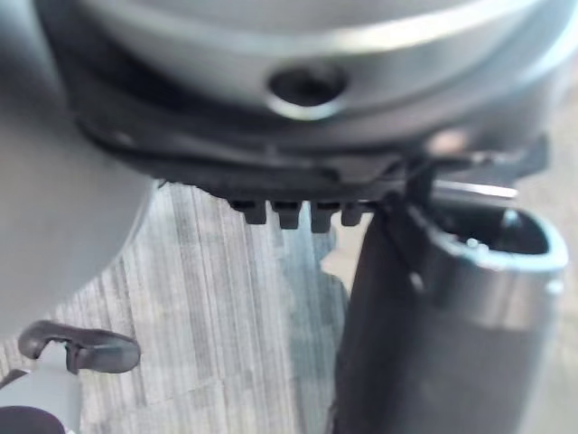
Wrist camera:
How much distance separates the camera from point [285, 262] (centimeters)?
Roughly 73.5 cm.
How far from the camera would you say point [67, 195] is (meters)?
Approximately 0.109 m.
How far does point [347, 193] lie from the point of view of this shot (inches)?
Depth: 2.7 in.
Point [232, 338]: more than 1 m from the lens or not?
no
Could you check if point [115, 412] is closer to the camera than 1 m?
yes
